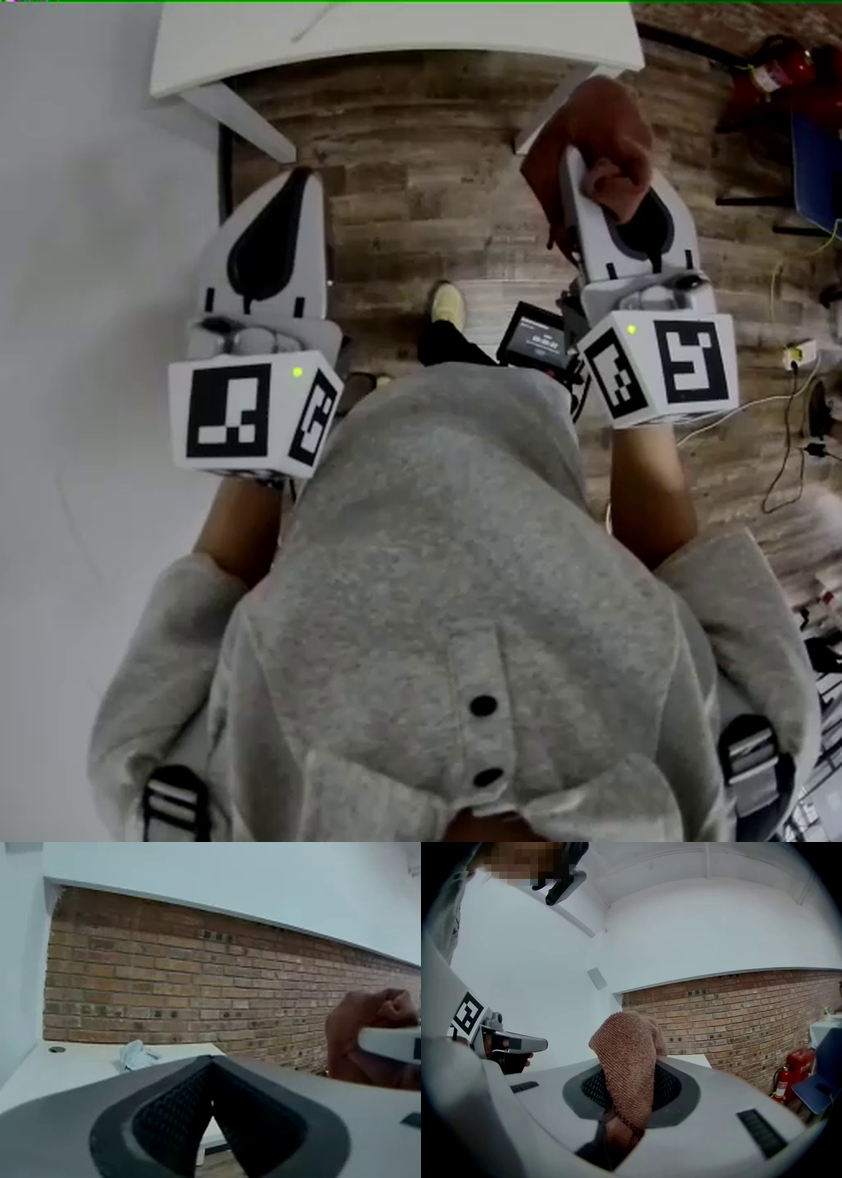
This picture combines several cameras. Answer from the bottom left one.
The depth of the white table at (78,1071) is 0.689 m.
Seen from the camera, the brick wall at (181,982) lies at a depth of 1.064 m.
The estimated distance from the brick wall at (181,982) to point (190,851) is 0.647 m.
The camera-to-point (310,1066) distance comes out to 1.590 m.
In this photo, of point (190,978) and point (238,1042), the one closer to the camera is point (190,978).
